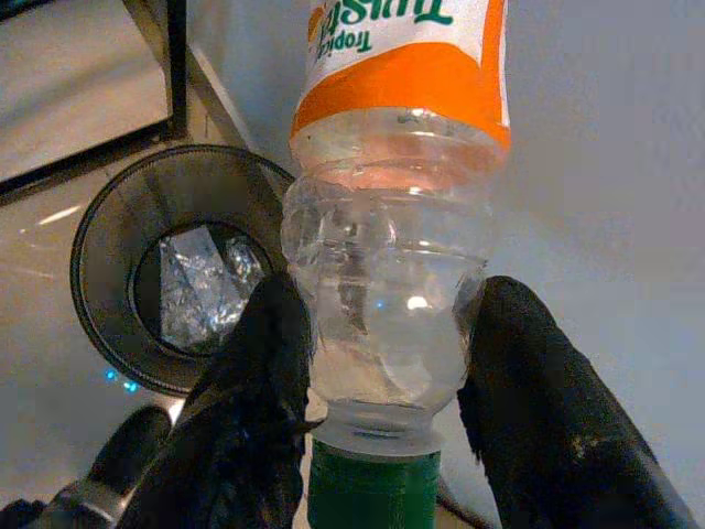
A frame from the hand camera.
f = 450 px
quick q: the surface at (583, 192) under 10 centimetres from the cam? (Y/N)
N

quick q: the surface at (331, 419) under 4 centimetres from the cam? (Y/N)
N

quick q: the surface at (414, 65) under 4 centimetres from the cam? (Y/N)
N

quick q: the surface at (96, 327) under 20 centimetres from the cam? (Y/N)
N

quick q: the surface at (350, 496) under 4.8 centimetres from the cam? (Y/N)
N

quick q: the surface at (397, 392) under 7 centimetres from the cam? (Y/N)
N

